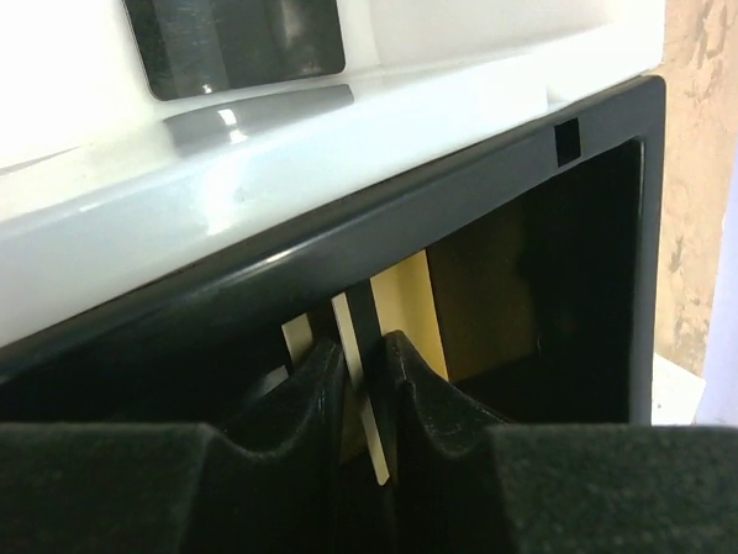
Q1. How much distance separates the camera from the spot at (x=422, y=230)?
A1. Approximately 6.6 cm

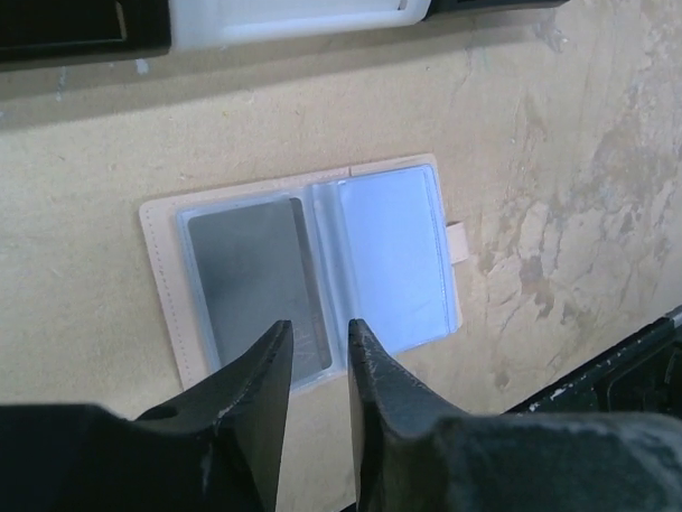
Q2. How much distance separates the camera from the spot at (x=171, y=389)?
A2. Approximately 18.6 cm

